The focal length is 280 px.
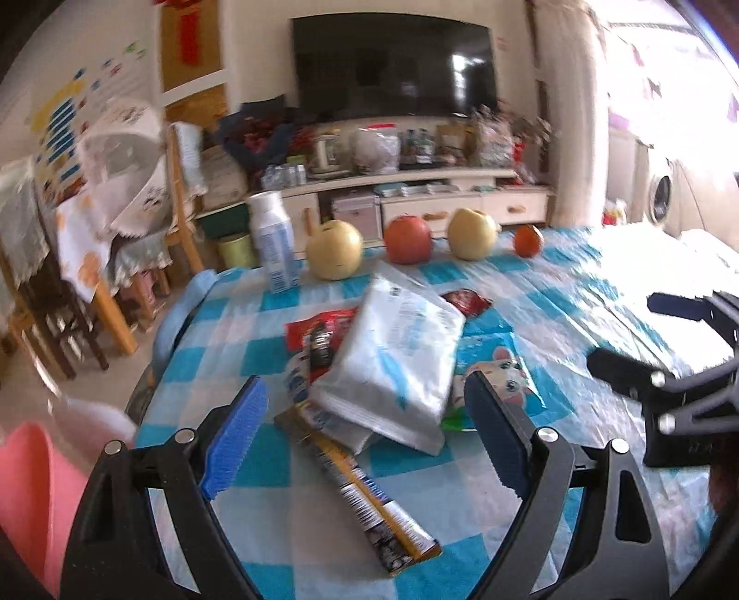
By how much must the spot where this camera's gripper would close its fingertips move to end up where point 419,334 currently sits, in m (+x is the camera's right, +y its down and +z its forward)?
(0.041, -0.009, 0.084)

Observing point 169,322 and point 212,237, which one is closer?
point 169,322

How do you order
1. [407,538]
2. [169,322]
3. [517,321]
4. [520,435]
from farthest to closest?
[169,322]
[517,321]
[407,538]
[520,435]

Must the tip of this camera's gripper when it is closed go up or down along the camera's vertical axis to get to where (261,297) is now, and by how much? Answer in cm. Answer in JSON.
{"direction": "up", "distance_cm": 4.0}

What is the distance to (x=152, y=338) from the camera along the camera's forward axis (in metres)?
1.085

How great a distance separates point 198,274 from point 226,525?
1.335 ft

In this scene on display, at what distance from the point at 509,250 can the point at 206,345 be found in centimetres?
47.2

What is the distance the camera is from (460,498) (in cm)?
13.9

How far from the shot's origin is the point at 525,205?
4.831ft

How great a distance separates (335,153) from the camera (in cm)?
128.0

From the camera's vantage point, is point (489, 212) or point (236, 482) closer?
point (236, 482)

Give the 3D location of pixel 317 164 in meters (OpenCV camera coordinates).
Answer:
(-0.232, -0.663, 1.249)

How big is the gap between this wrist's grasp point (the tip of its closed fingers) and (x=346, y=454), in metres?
0.073

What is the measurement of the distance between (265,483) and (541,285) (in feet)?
1.257

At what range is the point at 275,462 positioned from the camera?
0.566ft

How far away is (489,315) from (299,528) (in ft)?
0.893

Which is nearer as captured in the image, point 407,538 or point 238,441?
point 238,441

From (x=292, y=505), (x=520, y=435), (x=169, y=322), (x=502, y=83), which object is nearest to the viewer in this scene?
(x=520, y=435)

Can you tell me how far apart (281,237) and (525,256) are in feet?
1.221

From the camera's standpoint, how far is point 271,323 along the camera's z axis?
1.052ft

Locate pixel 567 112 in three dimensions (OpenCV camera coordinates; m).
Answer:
(1.237, -1.159, 1.105)

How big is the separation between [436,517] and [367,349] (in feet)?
0.399

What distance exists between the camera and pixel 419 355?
20.0 cm

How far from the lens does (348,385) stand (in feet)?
0.566

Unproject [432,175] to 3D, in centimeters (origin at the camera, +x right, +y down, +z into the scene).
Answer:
(34.3, -64.6, 132.4)

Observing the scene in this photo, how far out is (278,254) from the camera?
14.04 inches

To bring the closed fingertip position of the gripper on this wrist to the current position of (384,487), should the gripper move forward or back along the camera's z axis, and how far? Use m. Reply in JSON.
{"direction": "forward", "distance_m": 0.023}
